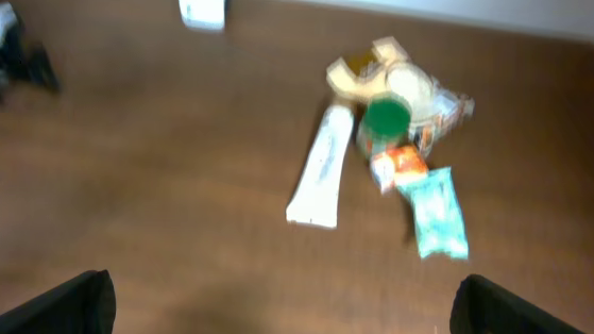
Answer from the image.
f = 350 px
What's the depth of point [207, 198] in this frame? 52.1 cm.
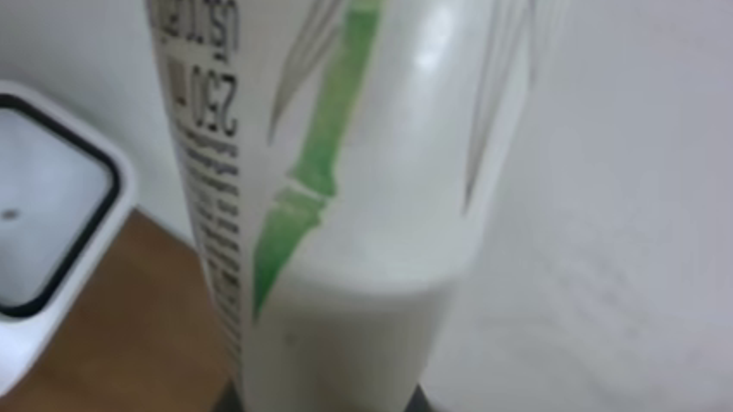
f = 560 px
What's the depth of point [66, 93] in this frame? 29.0 cm.
